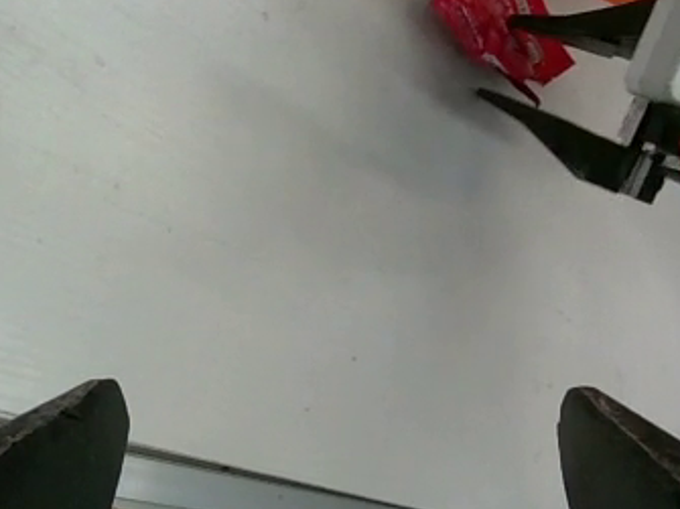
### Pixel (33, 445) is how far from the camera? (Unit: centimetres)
10.9 centimetres

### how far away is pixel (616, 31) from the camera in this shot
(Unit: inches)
14.6 inches

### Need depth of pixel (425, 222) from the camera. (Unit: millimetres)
438 millimetres

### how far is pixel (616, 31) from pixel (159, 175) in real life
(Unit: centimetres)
21.8 centimetres

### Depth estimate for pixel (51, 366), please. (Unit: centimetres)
30.4 centimetres

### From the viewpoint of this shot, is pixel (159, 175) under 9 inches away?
No

